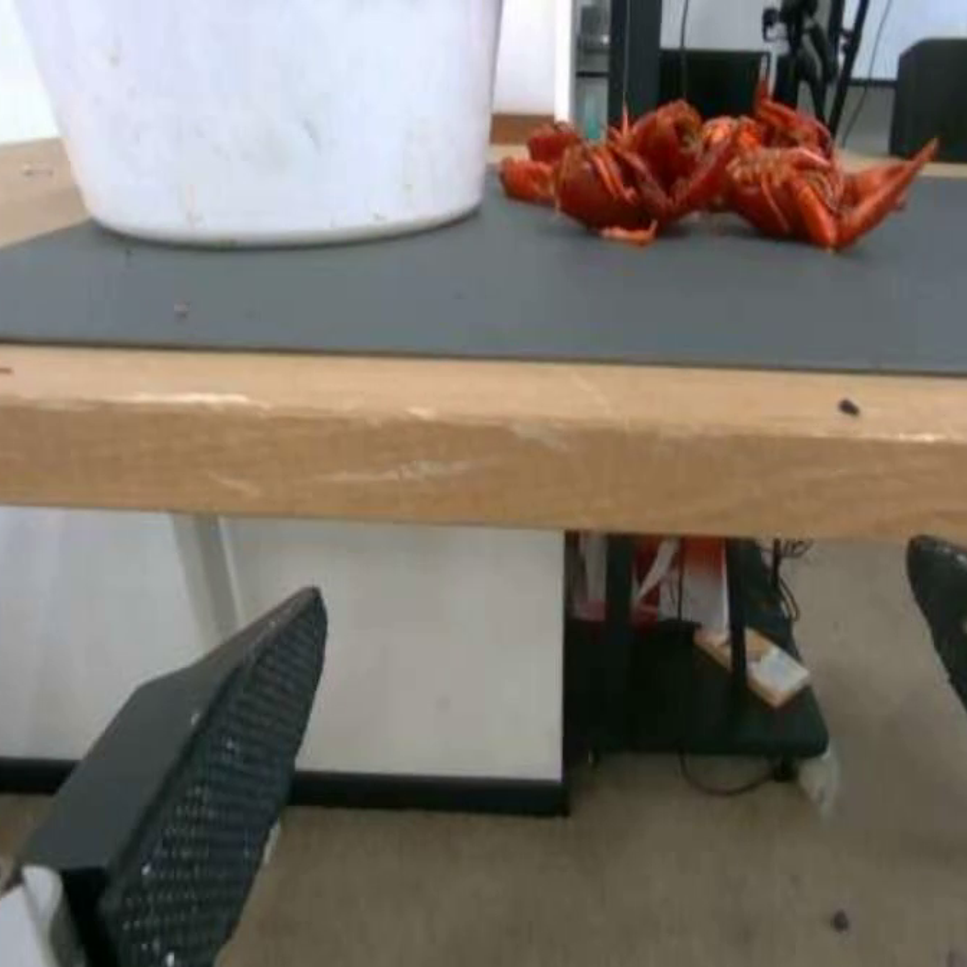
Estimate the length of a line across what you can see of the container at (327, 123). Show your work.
Physical size ~ 17.5 cm
Edges: (58, 123), (488, 123)
Size in the image = 488 - 58 = 430 px
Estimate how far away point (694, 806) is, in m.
1.092
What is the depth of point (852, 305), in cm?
22.9
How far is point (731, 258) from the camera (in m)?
0.278
